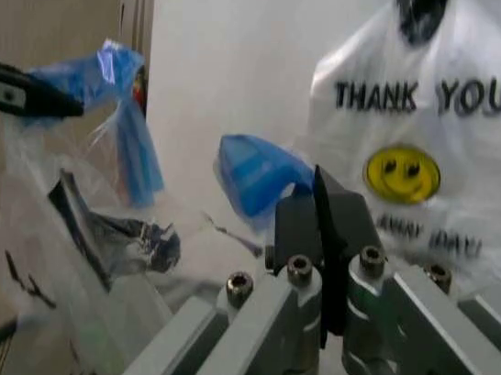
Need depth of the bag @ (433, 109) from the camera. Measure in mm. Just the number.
397

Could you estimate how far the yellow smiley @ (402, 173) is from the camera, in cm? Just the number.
41.7

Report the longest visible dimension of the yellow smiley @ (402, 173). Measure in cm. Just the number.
10.3

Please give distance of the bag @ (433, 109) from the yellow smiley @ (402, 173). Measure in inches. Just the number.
3.0

